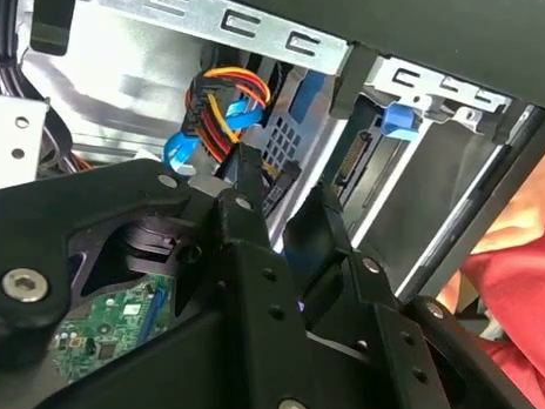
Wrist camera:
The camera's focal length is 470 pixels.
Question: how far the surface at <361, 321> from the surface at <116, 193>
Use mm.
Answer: 59 millimeters

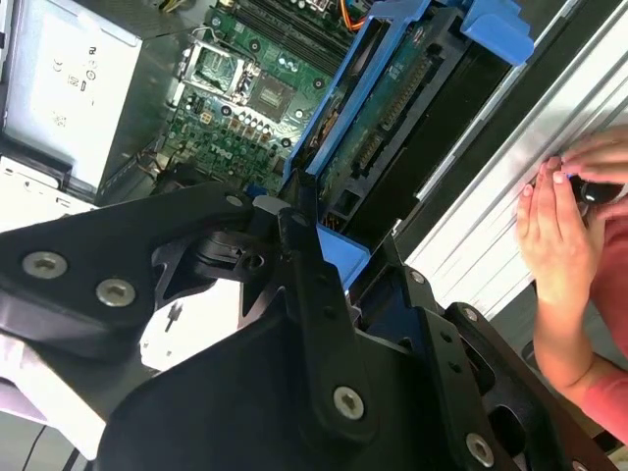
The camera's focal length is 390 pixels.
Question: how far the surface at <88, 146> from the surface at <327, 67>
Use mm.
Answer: 240 millimeters

